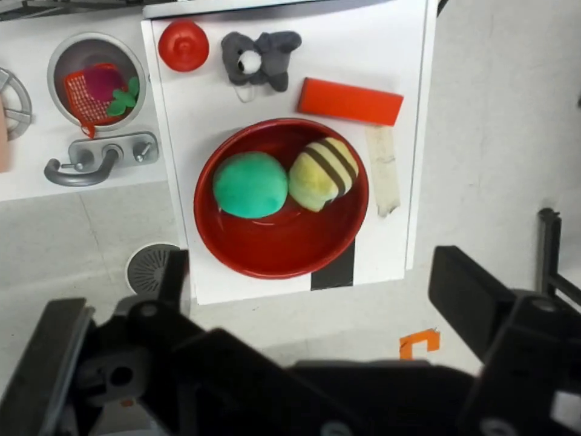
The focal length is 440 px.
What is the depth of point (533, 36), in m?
1.227
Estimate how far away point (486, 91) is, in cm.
128.0
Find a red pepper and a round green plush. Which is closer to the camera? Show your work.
Red pepper: pixel (184, 46), depth ≈ 34.1 cm
Round green plush: pixel (250, 185), depth ≈ 38.4 cm
Depths: 34.1 < 38.4
Closer: red pepper
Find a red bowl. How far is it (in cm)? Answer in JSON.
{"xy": [269, 257], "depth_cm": 44.0}
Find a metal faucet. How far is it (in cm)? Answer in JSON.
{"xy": [82, 177], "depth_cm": 66.6}
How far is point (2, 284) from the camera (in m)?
1.435
